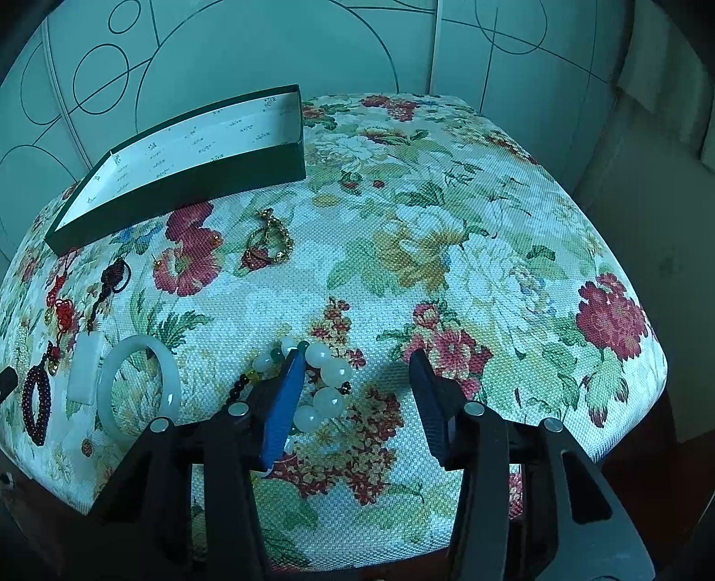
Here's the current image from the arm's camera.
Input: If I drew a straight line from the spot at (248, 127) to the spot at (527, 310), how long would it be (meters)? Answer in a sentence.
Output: The estimated distance from the spot at (527, 310) to the spot at (248, 127) is 0.361 meters.
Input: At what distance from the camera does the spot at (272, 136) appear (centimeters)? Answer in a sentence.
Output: The camera is separated from the spot at (272, 136) by 26.7 centimeters.
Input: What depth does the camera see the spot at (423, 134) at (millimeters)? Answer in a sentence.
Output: In this image, the depth of the spot at (423, 134) is roughly 269 millimeters.
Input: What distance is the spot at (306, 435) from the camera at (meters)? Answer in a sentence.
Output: Seen from the camera, the spot at (306, 435) lies at a depth of 0.109 meters.
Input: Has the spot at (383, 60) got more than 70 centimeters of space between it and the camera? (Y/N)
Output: N
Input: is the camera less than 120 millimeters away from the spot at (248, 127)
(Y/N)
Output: N
